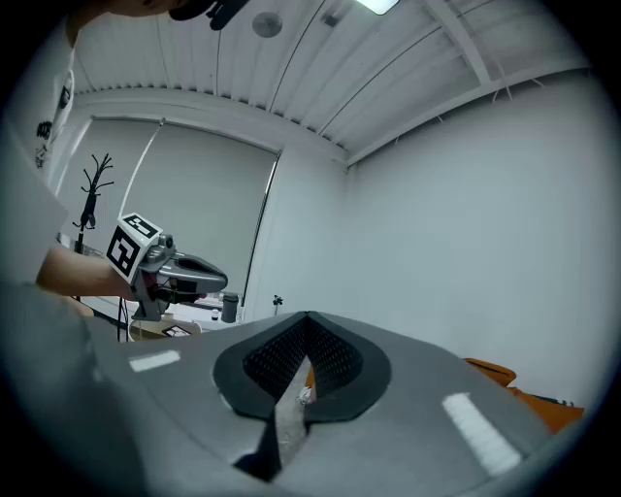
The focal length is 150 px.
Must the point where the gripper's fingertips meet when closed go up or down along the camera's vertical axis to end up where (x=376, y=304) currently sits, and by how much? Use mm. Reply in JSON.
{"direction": "down", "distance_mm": 539}

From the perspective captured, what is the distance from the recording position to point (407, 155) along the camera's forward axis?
1.307m

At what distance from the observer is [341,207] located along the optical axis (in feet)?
6.776

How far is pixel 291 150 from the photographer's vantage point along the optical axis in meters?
1.751

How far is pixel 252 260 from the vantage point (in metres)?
1.532

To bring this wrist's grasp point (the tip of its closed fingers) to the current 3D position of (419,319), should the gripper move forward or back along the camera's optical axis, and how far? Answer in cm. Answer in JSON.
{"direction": "forward", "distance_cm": 81.9}

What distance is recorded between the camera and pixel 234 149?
162.3cm

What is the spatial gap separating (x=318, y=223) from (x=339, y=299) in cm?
102.7

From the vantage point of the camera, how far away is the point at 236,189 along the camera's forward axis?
1650 mm

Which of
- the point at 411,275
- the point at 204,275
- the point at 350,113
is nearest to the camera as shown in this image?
the point at 204,275

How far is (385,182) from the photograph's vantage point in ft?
5.062

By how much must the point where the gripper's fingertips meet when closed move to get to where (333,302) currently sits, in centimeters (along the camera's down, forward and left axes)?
(73.2, 179.7, -32.5)

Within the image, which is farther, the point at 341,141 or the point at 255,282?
the point at 341,141

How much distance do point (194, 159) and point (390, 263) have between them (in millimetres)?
2571

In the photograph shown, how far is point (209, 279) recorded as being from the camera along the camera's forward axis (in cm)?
20.0

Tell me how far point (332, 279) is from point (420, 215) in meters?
1.321

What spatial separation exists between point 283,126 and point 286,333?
224.7 centimetres

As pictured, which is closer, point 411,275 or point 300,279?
point 411,275

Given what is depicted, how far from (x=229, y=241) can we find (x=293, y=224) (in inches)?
31.30

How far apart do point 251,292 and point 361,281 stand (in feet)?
4.045

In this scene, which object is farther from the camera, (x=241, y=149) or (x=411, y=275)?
(x=241, y=149)

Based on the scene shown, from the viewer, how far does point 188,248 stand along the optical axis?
1.408 metres

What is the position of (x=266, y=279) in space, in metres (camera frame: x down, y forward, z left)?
(0.388, 1.596, 0.494)

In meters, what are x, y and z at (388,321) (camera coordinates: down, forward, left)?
(0.707, 1.158, -0.721)

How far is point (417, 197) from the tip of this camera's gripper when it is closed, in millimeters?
1554

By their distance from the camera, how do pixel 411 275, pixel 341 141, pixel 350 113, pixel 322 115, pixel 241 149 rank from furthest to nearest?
1. pixel 341 141
2. pixel 241 149
3. pixel 322 115
4. pixel 350 113
5. pixel 411 275

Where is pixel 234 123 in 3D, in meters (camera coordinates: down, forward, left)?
(-1.593, 1.469, 0.994)
